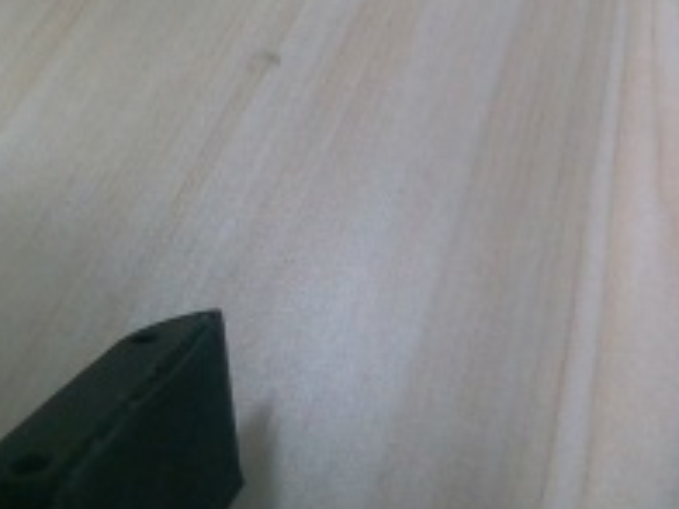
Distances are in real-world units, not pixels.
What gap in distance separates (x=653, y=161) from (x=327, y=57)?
62mm

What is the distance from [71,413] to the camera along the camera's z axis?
0.07 meters

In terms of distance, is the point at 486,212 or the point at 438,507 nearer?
the point at 438,507

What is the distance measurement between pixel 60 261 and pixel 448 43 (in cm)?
7.7

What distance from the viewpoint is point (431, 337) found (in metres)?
0.11

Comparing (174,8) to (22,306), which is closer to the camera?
(22,306)

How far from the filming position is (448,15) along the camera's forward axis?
145 millimetres

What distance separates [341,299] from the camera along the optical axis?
11.5 centimetres

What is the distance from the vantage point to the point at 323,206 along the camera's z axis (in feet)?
0.41

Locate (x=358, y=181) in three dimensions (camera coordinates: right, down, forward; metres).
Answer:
(0.004, -0.012, 0.126)

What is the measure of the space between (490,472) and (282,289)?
0.04 m

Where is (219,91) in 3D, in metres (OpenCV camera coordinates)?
(-0.021, -0.029, 0.141)

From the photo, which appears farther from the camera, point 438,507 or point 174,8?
point 174,8

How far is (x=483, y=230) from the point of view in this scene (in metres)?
0.12

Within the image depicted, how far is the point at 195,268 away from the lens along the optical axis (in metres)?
0.12

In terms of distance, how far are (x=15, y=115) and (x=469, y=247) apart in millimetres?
84

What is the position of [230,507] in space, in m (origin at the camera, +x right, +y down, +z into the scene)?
(-0.014, 0.033, 0.100)

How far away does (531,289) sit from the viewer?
11.1 centimetres

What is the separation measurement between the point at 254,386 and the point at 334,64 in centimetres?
6.4

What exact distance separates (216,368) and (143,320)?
0.118 feet

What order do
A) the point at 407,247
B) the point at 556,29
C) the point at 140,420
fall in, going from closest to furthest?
the point at 140,420 → the point at 407,247 → the point at 556,29

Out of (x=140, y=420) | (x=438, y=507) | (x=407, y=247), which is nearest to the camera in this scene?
(x=140, y=420)

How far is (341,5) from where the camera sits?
0.15m
